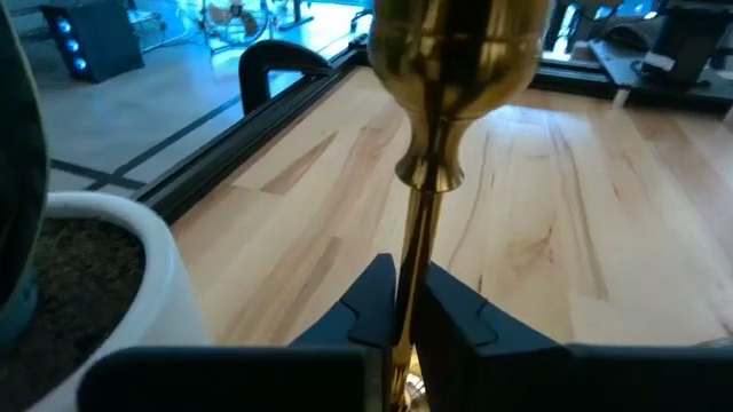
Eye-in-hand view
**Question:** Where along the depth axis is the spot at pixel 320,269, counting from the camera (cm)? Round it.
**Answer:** 19 cm.

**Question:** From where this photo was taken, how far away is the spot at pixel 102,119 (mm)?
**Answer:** 2189 mm.

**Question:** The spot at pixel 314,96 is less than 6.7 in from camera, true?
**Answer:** No.

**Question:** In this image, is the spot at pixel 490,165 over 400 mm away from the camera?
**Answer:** No.

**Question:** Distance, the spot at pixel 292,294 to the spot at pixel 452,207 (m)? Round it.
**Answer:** 0.12 m.

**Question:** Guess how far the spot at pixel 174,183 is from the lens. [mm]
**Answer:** 231 mm.

